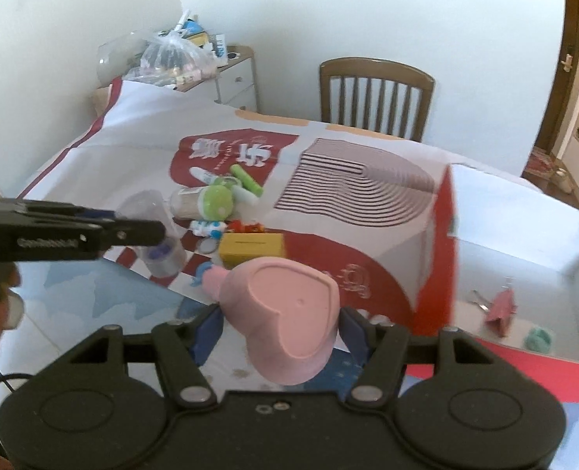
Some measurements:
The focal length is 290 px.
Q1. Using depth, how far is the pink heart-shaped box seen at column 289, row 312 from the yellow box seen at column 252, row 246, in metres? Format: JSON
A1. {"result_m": 0.200}

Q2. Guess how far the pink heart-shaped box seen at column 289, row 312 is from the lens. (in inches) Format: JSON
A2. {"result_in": 4.9}

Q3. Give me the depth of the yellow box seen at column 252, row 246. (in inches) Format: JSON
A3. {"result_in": 12.6}

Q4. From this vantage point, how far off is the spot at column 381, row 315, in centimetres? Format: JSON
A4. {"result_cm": 29.0}

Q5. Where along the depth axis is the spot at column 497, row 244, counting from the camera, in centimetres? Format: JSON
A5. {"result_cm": 32.7}

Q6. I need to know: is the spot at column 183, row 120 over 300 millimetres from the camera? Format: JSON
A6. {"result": true}

